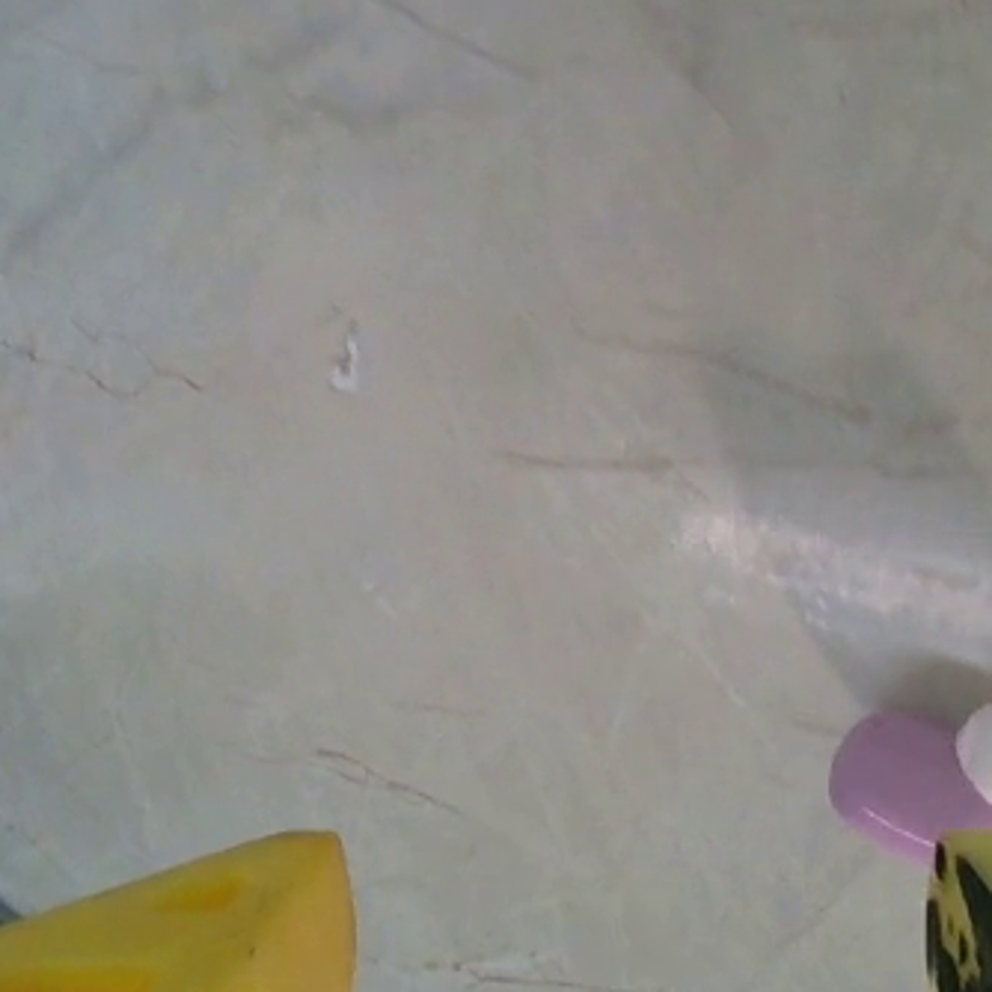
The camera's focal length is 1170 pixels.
Suppose you drive the end effector forward by 0.79in. Would you still come up short of the loose pink earbud? Yes
I'm aiming for the loose pink earbud: left or right from here? Right
